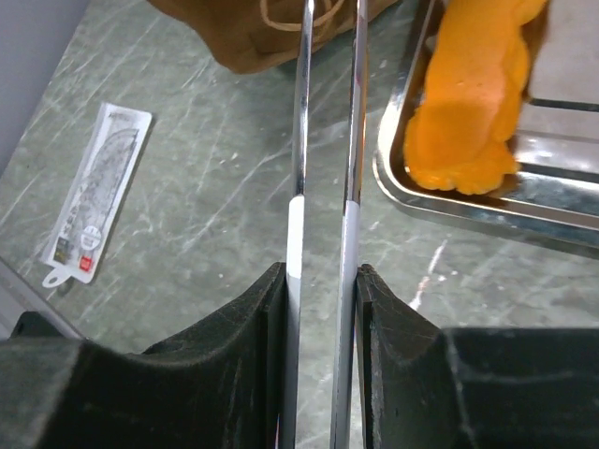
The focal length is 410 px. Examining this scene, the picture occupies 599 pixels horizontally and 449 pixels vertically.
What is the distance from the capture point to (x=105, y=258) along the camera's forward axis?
1.328 feet

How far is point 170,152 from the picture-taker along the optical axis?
0.393 metres

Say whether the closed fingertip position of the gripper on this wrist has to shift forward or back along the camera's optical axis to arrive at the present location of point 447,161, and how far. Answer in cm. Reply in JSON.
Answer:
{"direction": "forward", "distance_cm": 8.7}

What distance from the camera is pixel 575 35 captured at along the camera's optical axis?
0.243 meters

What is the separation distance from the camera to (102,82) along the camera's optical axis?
0.466 m

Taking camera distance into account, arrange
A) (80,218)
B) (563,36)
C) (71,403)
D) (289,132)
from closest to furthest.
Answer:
(71,403) < (563,36) < (289,132) < (80,218)

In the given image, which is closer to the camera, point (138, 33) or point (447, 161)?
point (447, 161)

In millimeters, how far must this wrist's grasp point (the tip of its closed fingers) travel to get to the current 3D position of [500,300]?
145

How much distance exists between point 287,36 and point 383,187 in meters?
0.137

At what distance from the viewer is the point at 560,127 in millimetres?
237

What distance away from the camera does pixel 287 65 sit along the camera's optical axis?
1.148ft

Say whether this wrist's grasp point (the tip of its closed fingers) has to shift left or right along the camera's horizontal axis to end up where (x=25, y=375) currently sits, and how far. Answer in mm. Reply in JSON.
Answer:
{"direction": "left", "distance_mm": 31}

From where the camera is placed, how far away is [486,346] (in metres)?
0.032

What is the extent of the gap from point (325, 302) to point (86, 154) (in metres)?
0.316

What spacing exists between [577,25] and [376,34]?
0.140m

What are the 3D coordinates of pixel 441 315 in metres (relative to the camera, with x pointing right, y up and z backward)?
(0.090, -0.058, -0.250)

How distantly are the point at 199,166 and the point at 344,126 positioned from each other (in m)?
0.140

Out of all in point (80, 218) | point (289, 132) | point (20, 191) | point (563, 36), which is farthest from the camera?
point (20, 191)

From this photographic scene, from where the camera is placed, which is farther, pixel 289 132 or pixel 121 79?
pixel 121 79

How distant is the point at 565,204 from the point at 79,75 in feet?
1.683

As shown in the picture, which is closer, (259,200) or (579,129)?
(579,129)

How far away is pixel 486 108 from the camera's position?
227 millimetres

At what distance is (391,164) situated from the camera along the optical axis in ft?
0.909

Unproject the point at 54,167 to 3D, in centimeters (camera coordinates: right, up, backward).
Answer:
(-26.8, 6.3, -47.3)

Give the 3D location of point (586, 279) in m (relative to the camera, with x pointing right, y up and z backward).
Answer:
(0.164, -0.031, -0.216)

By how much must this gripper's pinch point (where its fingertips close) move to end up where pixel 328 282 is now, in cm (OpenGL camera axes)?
(1.2, -2.3, -14.2)

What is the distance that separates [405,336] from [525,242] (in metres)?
0.196
